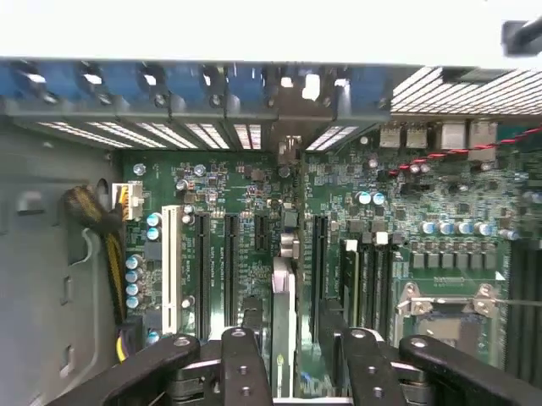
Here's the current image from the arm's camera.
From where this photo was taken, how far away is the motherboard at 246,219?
roughly 23.3 cm

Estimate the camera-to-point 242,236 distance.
roughly 23.3 cm

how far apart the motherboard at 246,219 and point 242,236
roughly 1.2 cm

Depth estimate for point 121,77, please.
roughly 10.9 cm

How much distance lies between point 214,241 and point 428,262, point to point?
roughly 15.0 cm

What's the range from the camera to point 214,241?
roughly 23.2 cm

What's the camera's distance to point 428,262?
roughly 23.3 cm

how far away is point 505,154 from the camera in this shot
roughly 23.6 cm

